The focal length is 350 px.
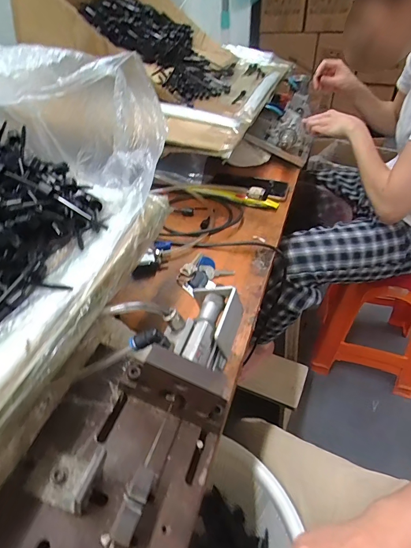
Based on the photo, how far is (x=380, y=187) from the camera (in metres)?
0.699

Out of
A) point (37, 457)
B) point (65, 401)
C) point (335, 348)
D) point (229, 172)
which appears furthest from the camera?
point (335, 348)

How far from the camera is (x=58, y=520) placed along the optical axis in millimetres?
262

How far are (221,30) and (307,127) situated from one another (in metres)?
1.109

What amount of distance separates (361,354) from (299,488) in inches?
29.90

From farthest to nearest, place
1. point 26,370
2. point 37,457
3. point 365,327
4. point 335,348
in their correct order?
1. point 365,327
2. point 335,348
3. point 37,457
4. point 26,370

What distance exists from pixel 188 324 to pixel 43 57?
0.990 ft

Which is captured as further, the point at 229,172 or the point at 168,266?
the point at 229,172

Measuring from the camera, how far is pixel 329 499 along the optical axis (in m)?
0.455

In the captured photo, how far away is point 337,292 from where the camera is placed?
3.680ft

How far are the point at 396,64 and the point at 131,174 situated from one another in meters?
1.010

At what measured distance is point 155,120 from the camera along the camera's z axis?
39.9 centimetres

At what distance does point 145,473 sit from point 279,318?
588 millimetres

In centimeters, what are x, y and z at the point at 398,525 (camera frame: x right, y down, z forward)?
(15.5, 20.2, 28.5)

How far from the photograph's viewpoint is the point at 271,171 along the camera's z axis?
827 millimetres

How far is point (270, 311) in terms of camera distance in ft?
2.630

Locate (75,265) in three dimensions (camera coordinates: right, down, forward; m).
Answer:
(-0.117, -0.008, 0.318)

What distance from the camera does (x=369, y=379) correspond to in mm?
1196

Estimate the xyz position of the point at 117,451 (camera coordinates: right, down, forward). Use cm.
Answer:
(-7.6, 15.4, 30.6)

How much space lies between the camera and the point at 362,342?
56.15 inches

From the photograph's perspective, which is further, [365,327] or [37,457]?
[365,327]

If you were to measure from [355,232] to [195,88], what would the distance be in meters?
0.482
